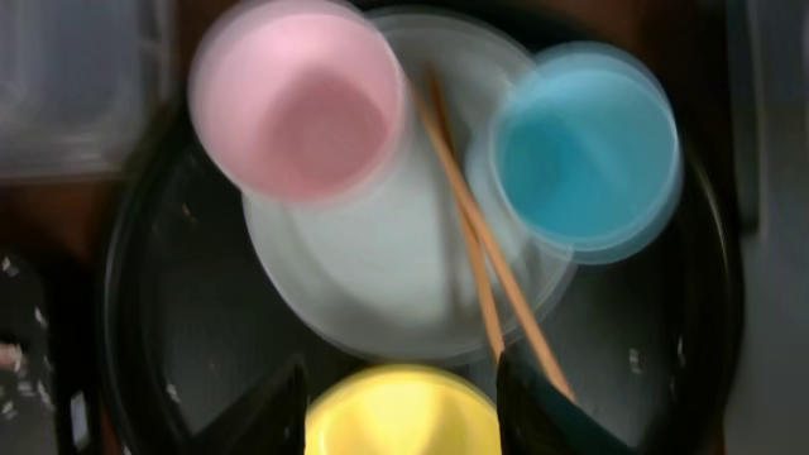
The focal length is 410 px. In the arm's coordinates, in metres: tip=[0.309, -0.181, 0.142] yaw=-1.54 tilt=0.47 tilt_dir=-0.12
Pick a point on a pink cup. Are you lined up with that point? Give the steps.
Pink cup: pixel (257, 73)
Where the gripper would land: (384, 287)
Gap right in the image ≈ -0.055 m
Gap up in the image ≈ 0.098 m
Image right, in the arm's axes = (cos(yaw), sin(yaw)) = (cos(-1.54), sin(-1.54)) = (0.031, -1.000)
Image up, in the arm's axes = (-sin(yaw), cos(yaw)) = (1.000, 0.031)
Move = gap right · image right + gap up · image up = -0.055 · (0.031, -1.000) + 0.098 · (1.000, 0.031) = (0.096, 0.058) m
New position = tip + move = (0.309, -0.181) + (0.096, 0.058) = (0.405, -0.123) m
Length of the move = √(0.096² + 0.058²) = 0.112 m
Lined up (within 0.02 m)? 0.112 ≥ 0.02, so no
